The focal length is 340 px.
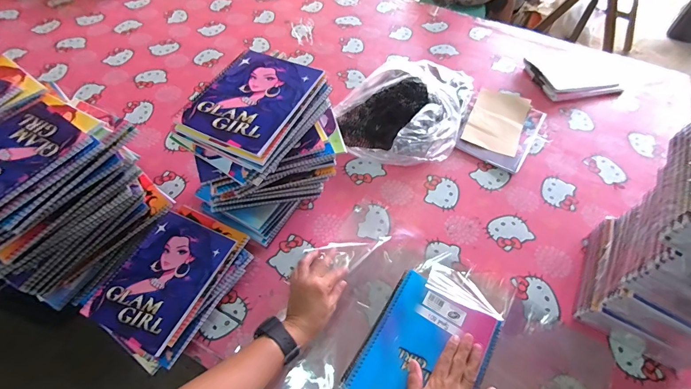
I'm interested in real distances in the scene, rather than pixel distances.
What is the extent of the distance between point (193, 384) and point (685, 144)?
67.7 cm

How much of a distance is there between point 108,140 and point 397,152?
0.507m

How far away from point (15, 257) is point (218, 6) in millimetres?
972

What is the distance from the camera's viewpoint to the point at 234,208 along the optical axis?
0.611 metres

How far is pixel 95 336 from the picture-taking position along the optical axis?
1.516 meters

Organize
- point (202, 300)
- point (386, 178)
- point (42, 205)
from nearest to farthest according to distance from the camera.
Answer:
1. point (42, 205)
2. point (202, 300)
3. point (386, 178)

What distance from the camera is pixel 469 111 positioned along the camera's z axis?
2.749 ft

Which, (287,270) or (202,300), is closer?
(202,300)

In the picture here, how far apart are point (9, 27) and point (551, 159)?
1585 mm

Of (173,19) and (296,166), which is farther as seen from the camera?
(173,19)

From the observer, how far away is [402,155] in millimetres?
726

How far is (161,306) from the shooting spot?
52.0 centimetres

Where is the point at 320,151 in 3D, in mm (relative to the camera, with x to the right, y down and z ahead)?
(-40, -70, 553)

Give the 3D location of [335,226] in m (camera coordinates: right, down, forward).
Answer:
(-0.019, 0.063, 0.664)

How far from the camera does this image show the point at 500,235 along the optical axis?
2.171ft

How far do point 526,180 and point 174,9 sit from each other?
1.163 metres

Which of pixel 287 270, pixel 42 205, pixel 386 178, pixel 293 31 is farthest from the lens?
pixel 293 31

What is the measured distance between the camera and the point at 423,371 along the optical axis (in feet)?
1.537

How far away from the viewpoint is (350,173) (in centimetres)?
74.3

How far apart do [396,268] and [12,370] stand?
1.772 m

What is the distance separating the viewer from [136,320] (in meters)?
0.510

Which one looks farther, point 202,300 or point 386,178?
point 386,178

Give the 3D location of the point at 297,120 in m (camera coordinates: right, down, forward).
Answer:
(-0.073, -0.112, 0.515)
